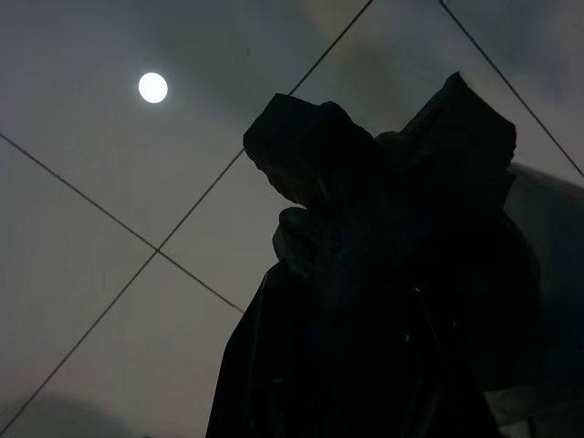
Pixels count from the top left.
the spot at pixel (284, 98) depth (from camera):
0.10 metres
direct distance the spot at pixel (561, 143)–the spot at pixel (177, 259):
0.61 metres
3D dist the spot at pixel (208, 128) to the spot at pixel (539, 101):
0.48 metres
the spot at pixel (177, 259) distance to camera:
0.58 metres
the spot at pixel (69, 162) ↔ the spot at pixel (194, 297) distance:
0.27 metres
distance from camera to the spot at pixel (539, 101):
0.55 metres
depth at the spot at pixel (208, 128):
0.52 metres
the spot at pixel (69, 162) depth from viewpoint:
0.52 metres
